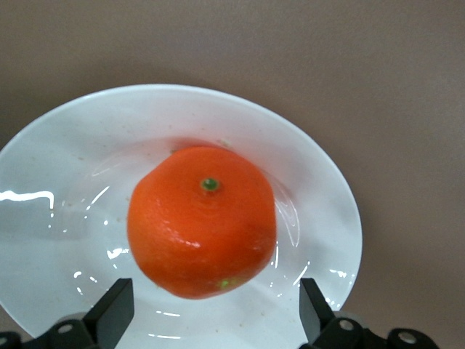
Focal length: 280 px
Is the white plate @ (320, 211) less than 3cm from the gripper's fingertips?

no

